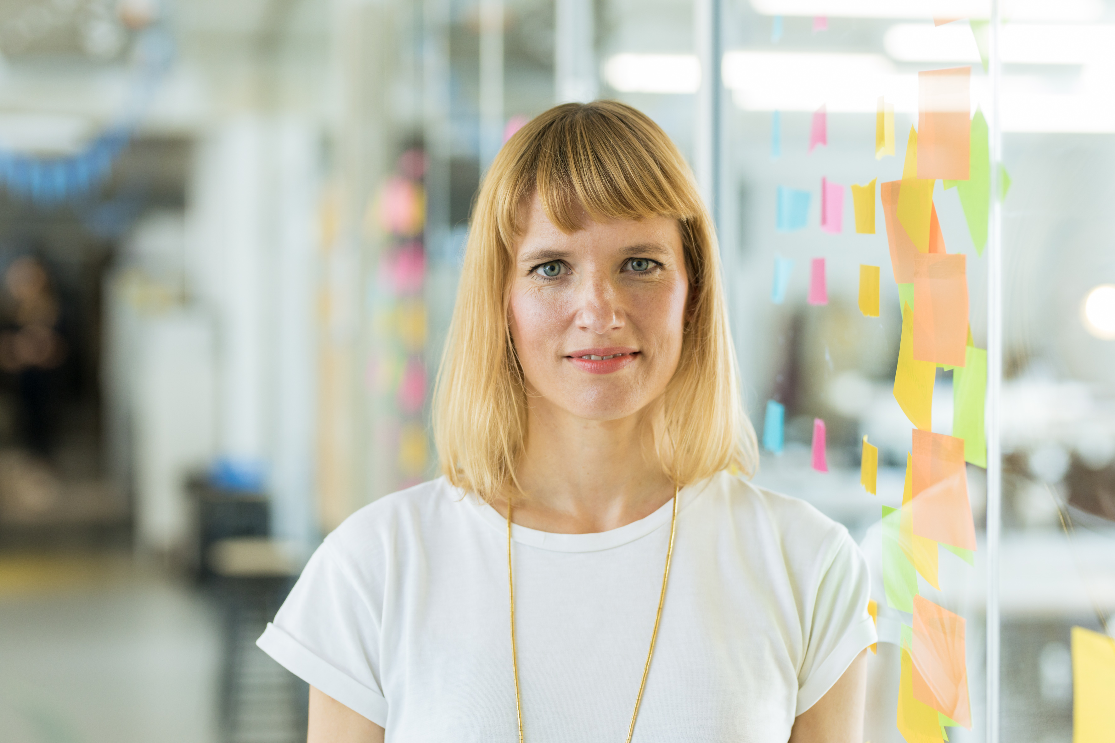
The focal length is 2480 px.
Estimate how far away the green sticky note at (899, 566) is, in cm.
175.1
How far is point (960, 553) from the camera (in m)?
1.643
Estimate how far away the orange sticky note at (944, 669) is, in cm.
167.4
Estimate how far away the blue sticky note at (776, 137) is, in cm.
203.8
